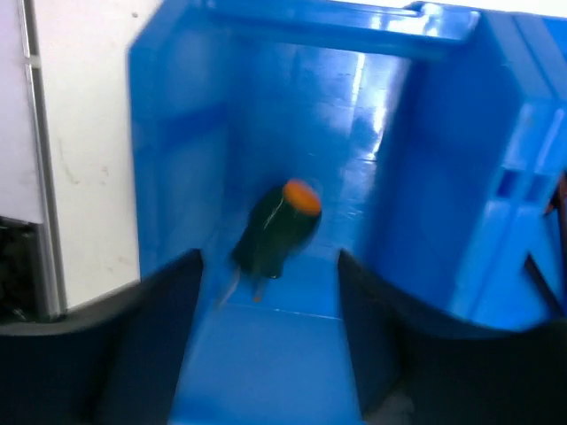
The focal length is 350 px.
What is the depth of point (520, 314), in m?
0.275
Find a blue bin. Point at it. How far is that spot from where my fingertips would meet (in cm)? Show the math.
Where the fingertips would meet: at (268, 256), depth ≈ 14.9 cm
Blue bin: at (416, 112), depth ≈ 21.4 cm
Forward = object depth - fingertip depth = 21.4 - 14.9 = 6.5 cm
Right of the fingertips ≈ 8.9 cm
Down from the fingertips ≈ -8.2 cm
Straight-line distance = √(forward² + right² + down²) = √(6.5² + 8.9² + (-8.2)²) = 13.7 cm
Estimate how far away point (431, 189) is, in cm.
18.5
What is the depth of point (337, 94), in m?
0.223
